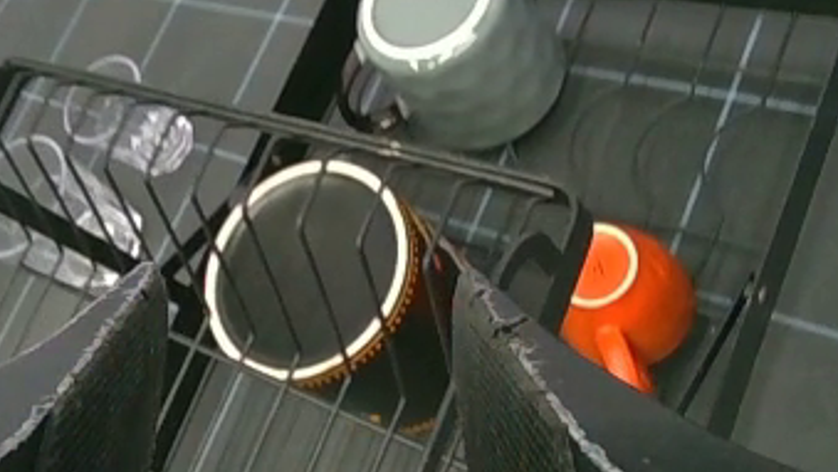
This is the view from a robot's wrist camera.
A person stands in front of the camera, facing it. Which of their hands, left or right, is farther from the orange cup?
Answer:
right
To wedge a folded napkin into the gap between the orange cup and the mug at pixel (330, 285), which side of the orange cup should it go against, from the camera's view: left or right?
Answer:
left
